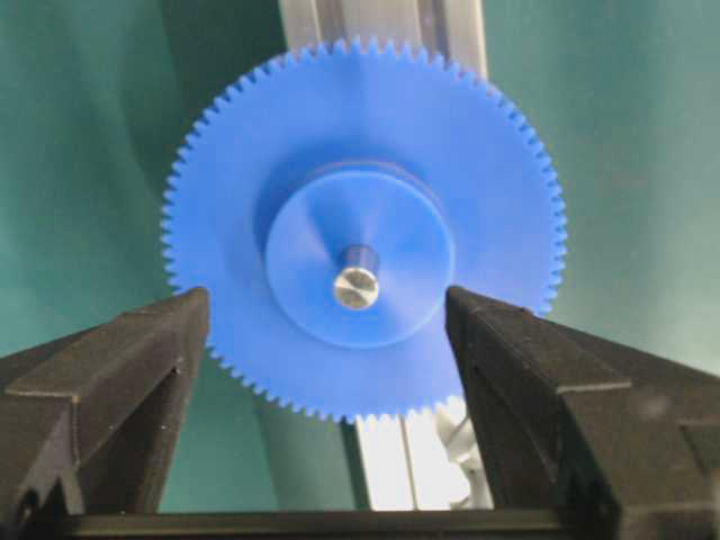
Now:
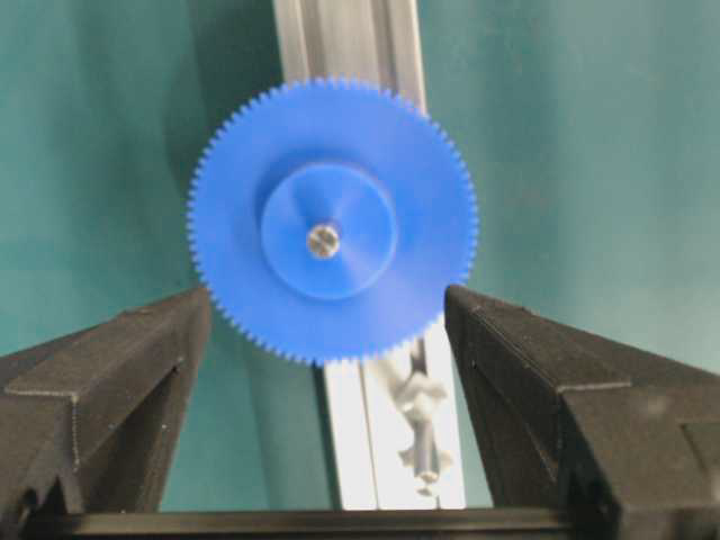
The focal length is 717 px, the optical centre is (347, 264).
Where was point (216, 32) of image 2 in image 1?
out of view
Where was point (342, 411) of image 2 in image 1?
[375, 458]
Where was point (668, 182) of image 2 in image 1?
out of view
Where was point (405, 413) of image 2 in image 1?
[460, 463]
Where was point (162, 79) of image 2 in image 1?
[113, 34]
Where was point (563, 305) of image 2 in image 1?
[651, 314]
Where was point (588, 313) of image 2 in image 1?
[683, 322]
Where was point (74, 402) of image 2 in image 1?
on the gripper
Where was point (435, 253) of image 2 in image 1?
[506, 281]
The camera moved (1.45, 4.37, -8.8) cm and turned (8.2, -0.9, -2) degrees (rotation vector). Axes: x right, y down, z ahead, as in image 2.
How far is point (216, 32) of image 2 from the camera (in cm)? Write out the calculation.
Match in image 1: out of view, so can't triangulate
Depth: about 34.3 cm
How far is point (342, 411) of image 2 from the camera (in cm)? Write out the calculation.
Match in image 1: (375, 458)
Lens distortion: small
With the camera's turn undone = (375, 458) rotated by (-8.2, 0.9, 2) degrees = (379, 575)
Shift in y = 575 - 411 = 164 px
Pixels from centre = 575 - 264 = 311 px
Depth = (focal length * move down - pixels from centre * move ahead) / shift = (717 * 4.37 - 311 * (-8.8)) / 164 = (3133.29 - (-2736.8)) / 164 = 5870.09 / 164 = 35.8 cm
